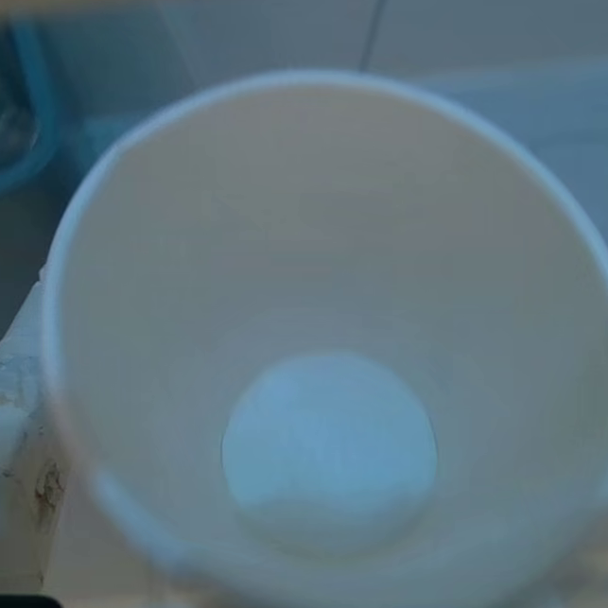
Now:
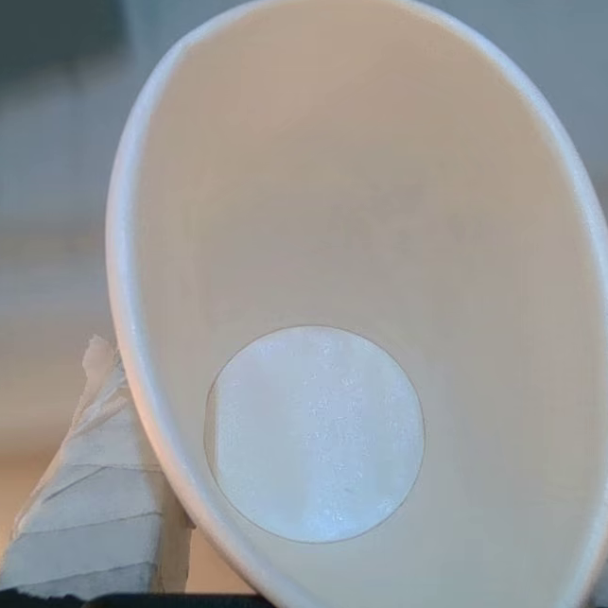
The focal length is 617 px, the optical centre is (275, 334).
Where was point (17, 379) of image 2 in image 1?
out of view
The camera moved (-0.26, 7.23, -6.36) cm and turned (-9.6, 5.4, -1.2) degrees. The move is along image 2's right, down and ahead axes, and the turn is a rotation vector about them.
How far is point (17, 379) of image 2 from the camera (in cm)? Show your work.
Same point in image 1: out of view, so can't triangulate
Depth by eye ≈ 21.5 cm
